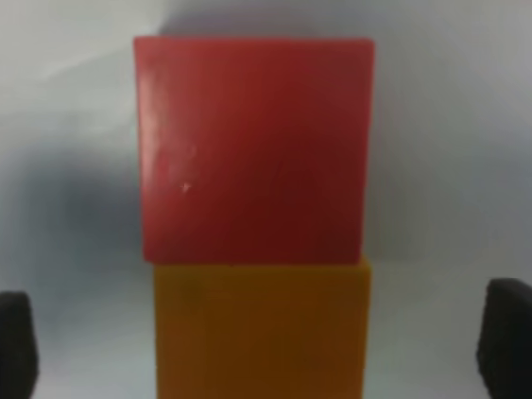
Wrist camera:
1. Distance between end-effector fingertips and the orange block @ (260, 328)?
21 mm from the fingertips.
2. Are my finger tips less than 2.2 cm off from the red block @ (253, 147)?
nope
